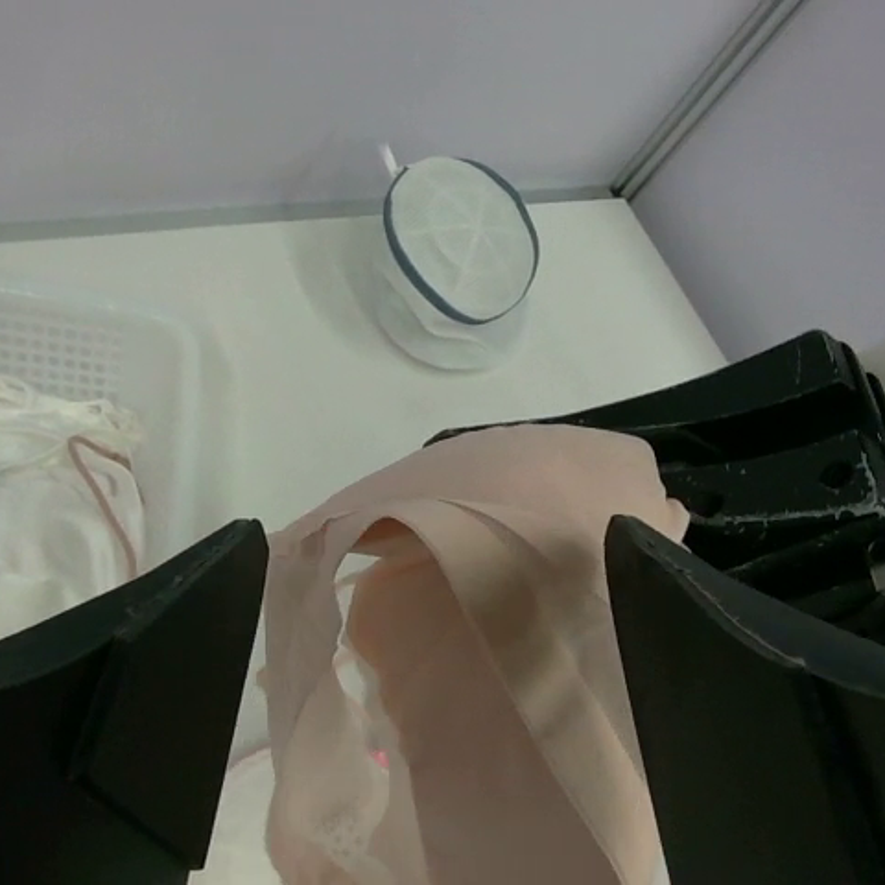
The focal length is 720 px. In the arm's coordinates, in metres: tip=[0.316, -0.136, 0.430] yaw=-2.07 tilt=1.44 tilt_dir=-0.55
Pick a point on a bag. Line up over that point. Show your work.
Bag: pixel (485, 766)
Going straight down, the gripper lands at: (402, 568)
Error right in the picture: about 0.023 m
Error up in the picture: about -0.040 m
Picture right, in the arm's axes = (cos(yaw), sin(yaw)) = (cos(-2.07), sin(-2.07)) = (-0.479, -0.878)
Picture up, in the arm's axes = (-sin(yaw), cos(yaw)) = (0.878, -0.479)
Move = error right * picture right + error up * picture up = 0.023 * (-0.479, -0.878) + (-0.040) * (0.878, -0.479) = (-0.046, -0.001) m
Goal = tip + move = (0.316, -0.136) + (-0.046, -0.001) = (0.270, -0.137) m
Distance to move = sqrt((-0.046)^2 + (-0.001)^2) = 0.046 m
Lined up already (within 0.02 m)? 0.046 >= 0.02, so no
